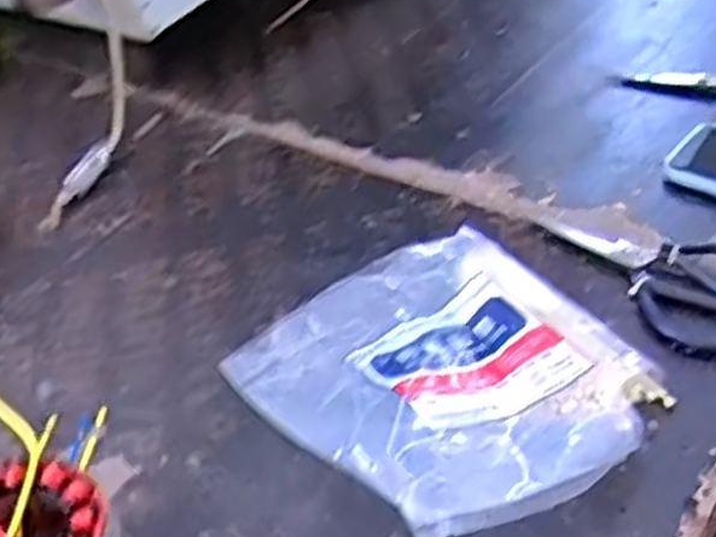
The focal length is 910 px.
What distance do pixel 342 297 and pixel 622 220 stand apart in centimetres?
21.7

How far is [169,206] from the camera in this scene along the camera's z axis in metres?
0.78

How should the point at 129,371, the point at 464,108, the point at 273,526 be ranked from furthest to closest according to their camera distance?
the point at 464,108, the point at 129,371, the point at 273,526

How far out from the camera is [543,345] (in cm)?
56.2

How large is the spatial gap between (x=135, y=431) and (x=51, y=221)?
10.13 inches

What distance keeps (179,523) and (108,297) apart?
0.751 feet

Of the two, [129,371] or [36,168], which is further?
[36,168]

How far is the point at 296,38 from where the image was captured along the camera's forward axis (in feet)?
3.20

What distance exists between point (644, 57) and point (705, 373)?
0.46 metres

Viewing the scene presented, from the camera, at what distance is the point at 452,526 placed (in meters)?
0.43

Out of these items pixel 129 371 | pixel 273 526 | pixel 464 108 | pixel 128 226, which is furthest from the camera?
pixel 464 108

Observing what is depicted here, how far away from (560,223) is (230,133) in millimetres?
314

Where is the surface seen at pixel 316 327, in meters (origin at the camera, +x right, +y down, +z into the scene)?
(-0.027, 0.041, 0.626)

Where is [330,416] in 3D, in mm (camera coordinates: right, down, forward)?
(-16, 88, 538)

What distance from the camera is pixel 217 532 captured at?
1.709 feet

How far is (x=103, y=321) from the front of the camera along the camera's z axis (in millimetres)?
686

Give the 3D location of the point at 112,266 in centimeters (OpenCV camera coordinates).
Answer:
(-18.5, 0.1, 73.2)

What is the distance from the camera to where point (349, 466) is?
48.5 centimetres

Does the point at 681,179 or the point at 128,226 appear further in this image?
the point at 128,226

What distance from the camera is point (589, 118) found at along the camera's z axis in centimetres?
83.1

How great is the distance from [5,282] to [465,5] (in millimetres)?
591

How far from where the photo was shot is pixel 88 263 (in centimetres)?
73.7

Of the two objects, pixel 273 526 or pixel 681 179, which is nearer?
pixel 273 526
